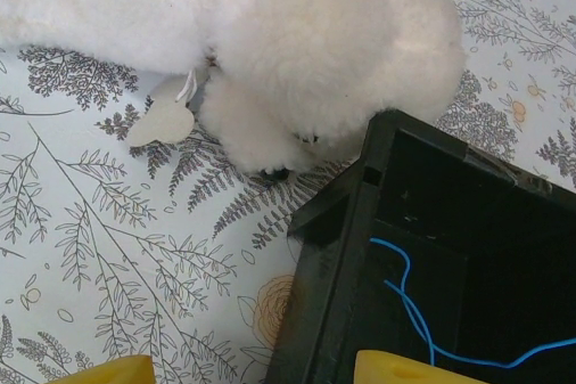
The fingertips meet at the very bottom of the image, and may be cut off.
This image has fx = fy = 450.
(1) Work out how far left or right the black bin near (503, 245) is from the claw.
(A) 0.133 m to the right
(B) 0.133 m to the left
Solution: A
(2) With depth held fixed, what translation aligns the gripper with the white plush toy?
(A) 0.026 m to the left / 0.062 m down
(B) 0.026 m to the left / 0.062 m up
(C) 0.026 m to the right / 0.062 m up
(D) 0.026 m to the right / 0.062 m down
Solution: C
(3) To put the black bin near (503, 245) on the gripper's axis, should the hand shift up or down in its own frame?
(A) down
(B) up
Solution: A
